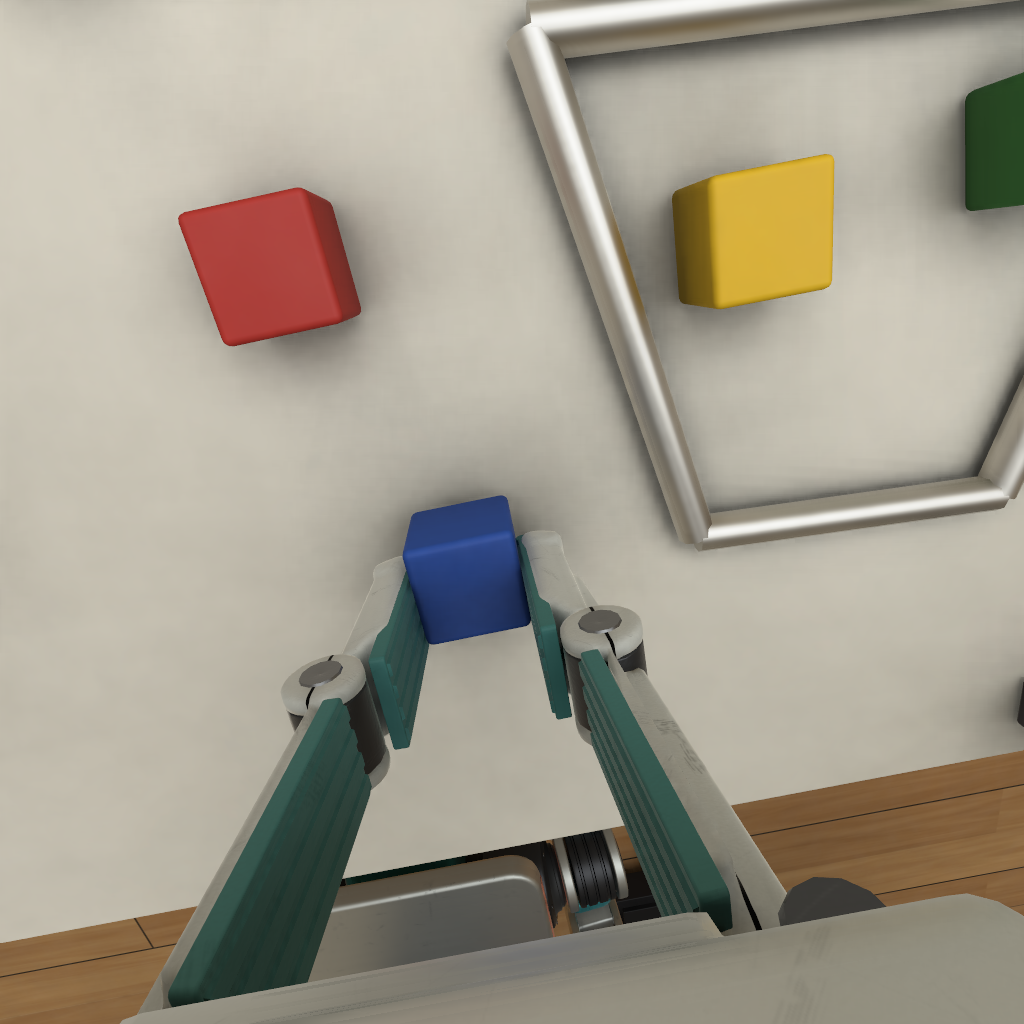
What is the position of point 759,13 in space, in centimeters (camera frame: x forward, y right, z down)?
(14.4, 5.9, -11.8)

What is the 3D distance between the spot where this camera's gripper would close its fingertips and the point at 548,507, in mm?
47

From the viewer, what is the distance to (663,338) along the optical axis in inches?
7.15

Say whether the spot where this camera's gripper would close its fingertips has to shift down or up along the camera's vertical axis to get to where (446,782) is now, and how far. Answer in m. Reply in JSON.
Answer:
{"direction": "down", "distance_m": 0.080}

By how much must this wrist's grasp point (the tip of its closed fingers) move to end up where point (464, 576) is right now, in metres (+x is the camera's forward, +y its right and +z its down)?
(-0.008, -0.002, -0.010)

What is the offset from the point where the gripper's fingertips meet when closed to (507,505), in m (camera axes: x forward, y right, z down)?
(0.008, 0.009, -0.029)

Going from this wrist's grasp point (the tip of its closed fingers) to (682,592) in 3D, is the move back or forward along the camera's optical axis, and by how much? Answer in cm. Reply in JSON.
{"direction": "forward", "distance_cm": 4.5}

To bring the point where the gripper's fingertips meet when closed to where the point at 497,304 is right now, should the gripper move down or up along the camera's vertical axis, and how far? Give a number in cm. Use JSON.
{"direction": "up", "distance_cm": 8.7}

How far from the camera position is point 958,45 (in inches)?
6.24

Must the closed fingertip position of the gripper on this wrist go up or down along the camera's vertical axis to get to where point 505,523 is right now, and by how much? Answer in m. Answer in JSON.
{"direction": "up", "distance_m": 0.024}

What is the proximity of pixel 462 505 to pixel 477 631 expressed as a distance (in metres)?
0.038

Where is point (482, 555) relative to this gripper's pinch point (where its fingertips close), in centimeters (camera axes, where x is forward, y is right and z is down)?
(-1.0, 0.3, -1.5)

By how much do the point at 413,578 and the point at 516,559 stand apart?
0.028m

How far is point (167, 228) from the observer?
0.162 meters

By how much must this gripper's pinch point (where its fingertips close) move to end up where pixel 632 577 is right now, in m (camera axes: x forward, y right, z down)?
(0.041, 0.053, -0.004)

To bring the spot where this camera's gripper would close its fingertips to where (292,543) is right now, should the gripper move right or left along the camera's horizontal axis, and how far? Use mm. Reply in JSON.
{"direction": "left", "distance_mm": 61}

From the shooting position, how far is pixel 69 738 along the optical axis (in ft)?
0.724

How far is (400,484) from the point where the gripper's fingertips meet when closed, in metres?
0.049

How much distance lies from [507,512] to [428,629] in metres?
0.039

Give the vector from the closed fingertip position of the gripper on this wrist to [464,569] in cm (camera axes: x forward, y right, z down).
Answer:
(-0.9, -0.2, -1.1)
